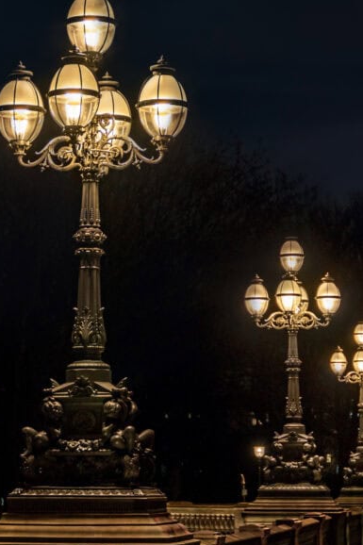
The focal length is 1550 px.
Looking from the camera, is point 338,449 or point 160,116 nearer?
point 160,116

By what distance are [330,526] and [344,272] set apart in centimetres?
3225

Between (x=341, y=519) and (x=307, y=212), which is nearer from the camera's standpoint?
(x=341, y=519)

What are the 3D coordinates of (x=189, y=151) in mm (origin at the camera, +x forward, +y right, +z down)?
(47644, 261, -3706)

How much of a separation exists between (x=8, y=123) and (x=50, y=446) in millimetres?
3644

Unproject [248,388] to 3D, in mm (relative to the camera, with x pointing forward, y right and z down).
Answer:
(55477, 2400, 4174)

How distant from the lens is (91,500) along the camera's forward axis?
46.7ft

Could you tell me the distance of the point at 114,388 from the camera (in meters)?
14.7

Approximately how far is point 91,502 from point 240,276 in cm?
3858

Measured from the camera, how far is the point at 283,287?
30.7 metres

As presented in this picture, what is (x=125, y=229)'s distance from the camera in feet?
142

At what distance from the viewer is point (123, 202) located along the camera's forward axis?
4335cm

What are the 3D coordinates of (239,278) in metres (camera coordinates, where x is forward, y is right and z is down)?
(52.47, 1.98, 0.21)

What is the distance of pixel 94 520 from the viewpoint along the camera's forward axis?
557 inches

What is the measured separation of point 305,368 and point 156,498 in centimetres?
4525

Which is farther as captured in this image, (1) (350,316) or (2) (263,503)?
(1) (350,316)

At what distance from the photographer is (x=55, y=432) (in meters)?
14.7

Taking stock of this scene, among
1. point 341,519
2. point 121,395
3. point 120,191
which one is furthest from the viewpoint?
point 120,191

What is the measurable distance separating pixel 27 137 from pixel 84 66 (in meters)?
1.43

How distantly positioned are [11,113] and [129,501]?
4501 millimetres

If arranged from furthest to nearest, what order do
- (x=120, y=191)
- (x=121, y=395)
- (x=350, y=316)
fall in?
(x=350, y=316) > (x=120, y=191) > (x=121, y=395)

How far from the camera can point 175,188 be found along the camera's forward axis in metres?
46.5

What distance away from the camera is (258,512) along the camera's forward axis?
31225mm
